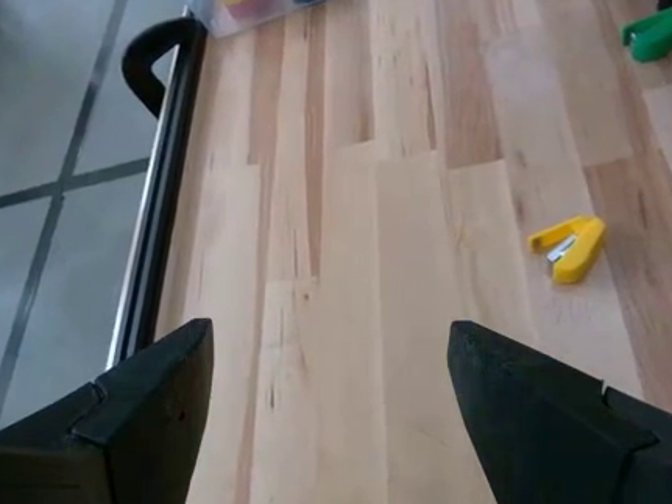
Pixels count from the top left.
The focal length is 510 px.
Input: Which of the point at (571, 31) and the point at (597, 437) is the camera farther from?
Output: Probably the point at (571, 31).
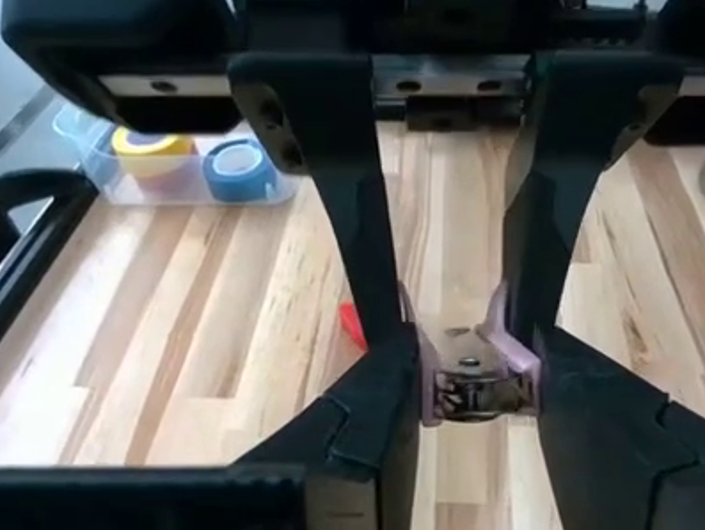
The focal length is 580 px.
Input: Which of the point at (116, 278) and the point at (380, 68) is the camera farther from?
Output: Probably the point at (116, 278).
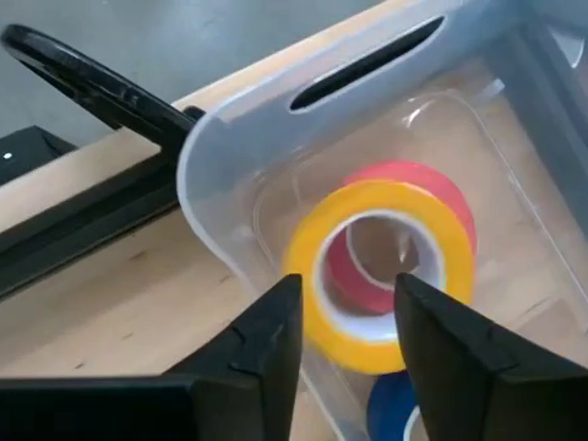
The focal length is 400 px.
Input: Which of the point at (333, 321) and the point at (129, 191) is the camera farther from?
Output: Probably the point at (129, 191).
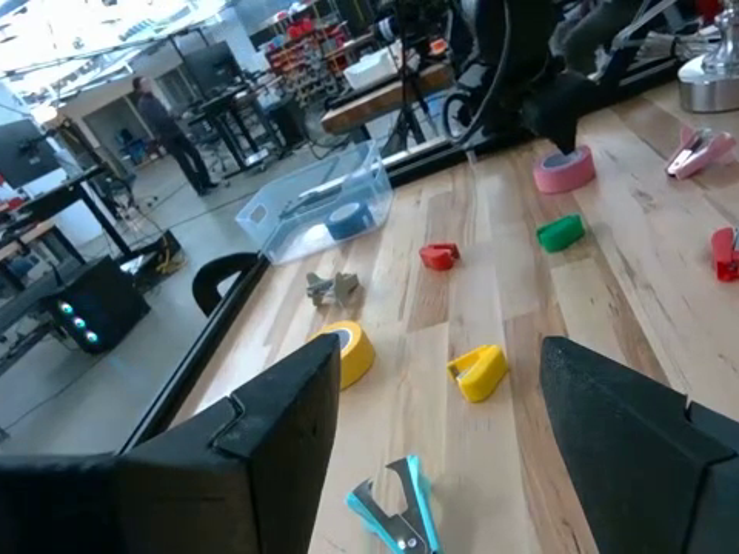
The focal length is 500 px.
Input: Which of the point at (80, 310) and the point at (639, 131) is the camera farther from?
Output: Probably the point at (80, 310).
